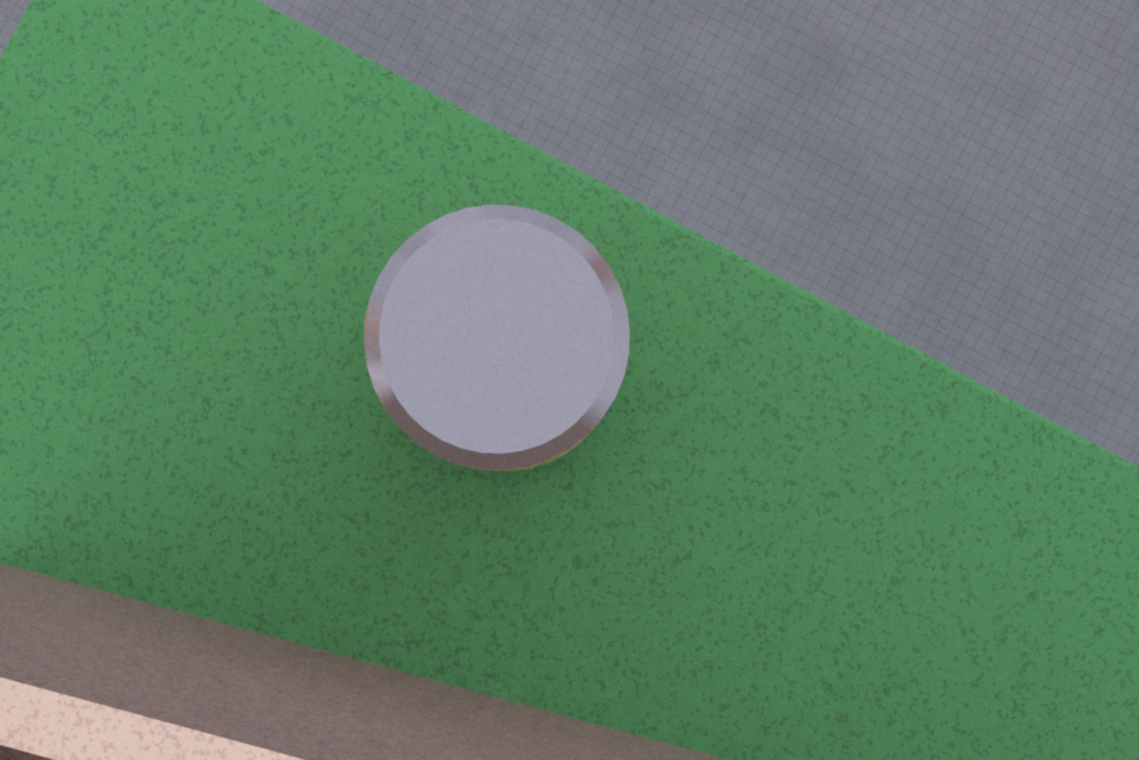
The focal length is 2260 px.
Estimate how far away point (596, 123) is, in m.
1.334
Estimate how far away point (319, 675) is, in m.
0.606
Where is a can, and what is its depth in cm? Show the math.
Pixel: (496, 337)
Edge pixels: (446, 460), (547, 215)
Apparent size = sqrt((547 - 446)**2 + (460 - 215)**2) = 265 px
True size ~ 6.5 cm
Distance from the camera = focal length * true size / apparent size = 2260 * 6.5 / 265 = 55.4 cm
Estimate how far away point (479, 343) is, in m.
0.556
